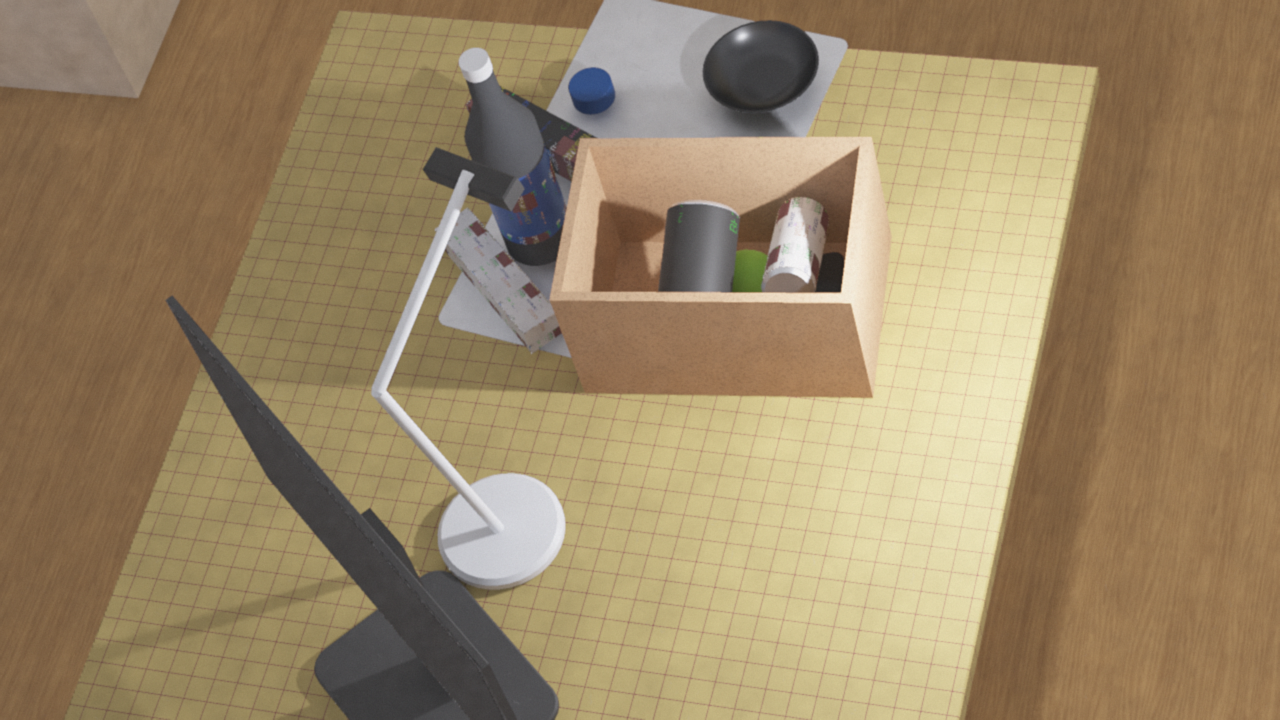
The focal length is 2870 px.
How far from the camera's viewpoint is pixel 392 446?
297.2 cm

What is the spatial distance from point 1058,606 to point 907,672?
1.057 m

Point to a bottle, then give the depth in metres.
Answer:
(516, 154), 2.912 metres

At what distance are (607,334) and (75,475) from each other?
1.522m

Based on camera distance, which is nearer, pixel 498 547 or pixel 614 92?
pixel 498 547

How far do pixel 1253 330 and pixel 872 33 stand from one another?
2.567 ft

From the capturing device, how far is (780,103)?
3.111 meters

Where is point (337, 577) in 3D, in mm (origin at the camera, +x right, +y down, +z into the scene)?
(-305, 219, 2896)

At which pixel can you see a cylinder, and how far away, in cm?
[591, 90], 315.3 cm

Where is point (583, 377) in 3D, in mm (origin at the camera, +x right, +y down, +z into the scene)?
(-58, 18, 2935)

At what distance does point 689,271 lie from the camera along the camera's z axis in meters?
2.852

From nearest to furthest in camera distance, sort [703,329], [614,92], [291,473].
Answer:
[291,473] < [703,329] < [614,92]

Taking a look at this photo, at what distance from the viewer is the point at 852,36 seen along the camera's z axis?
4.326m

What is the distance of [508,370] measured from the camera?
2997 millimetres

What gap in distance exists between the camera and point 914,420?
2.867 meters

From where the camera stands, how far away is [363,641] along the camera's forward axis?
9.306 feet

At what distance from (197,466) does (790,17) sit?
65.18 inches

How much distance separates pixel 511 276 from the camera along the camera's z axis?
301.5 centimetres

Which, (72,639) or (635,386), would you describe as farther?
(72,639)
